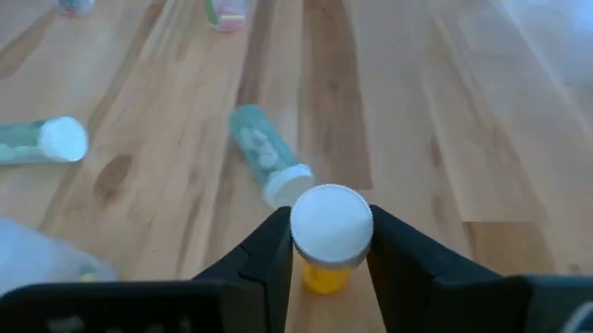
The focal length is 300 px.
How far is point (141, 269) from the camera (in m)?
0.147
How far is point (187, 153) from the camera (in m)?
0.186
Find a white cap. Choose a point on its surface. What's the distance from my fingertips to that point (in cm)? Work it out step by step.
Where the fingertips would meet: pixel (332, 218), depth ≈ 10.9 cm
White cap: pixel (330, 214), depth ≈ 9.3 cm
Ahead = object depth - fingertip depth = 9.3 - 10.9 = -1.6 cm
Right of the fingertips ≈ -0.2 cm
Down from the fingertips ≈ -0.4 cm
Straight-line distance = sqrt(ahead^2 + right^2 + down^2) = sqrt((-1.6)^2 + (-0.2)^2 + (-0.4)^2) = 1.7 cm
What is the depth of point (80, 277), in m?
0.118
